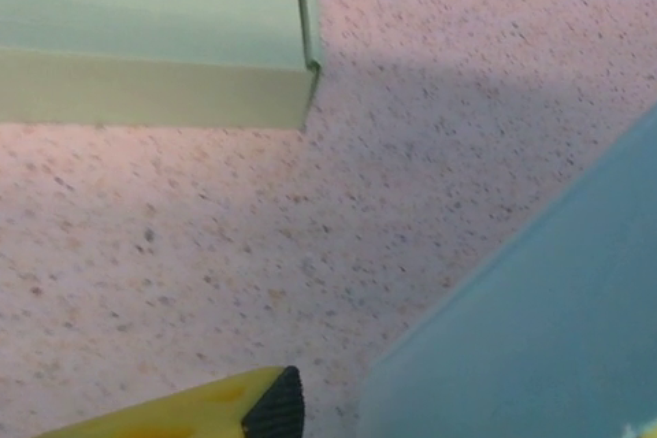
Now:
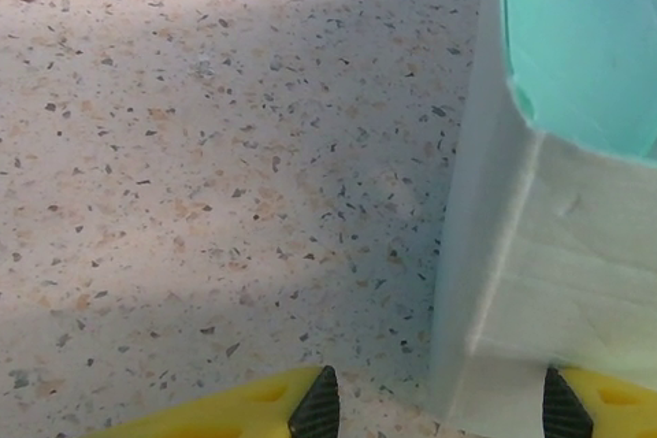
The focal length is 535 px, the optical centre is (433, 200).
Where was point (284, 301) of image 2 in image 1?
out of view
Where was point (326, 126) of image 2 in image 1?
[382, 318]
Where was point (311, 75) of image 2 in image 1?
[378, 278]
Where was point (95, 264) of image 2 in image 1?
hidden
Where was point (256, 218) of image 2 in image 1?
[326, 382]
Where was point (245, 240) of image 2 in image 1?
[317, 398]
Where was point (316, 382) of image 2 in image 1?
on the gripper
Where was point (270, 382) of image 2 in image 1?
on the gripper
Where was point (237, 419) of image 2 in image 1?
on the gripper
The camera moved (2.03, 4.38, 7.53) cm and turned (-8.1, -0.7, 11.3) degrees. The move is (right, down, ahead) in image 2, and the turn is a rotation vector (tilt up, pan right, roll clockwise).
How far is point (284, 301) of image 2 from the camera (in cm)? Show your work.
Same point in image 1: out of view, so can't triangulate
Estimated depth ≈ 13.8 cm
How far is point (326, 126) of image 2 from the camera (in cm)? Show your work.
Same point in image 1: (382, 318)
Lens distortion: small
With the camera's turn undone = (382, 318) rotated by (8.1, 0.7, -11.3) degrees = (406, 248)
Parallax in y = 248 − 126 = 122 px
Pixels from centre = 248 − 200 = 48 px
Depth = (focal length × move down − pixels from centre × move ahead) ÷ parallax = (535 × 4.38 − 48 × 7.53) ÷ 122 = (2343.3 − 361.44) ÷ 122 = 1981.86 ÷ 122 = 16.2 cm
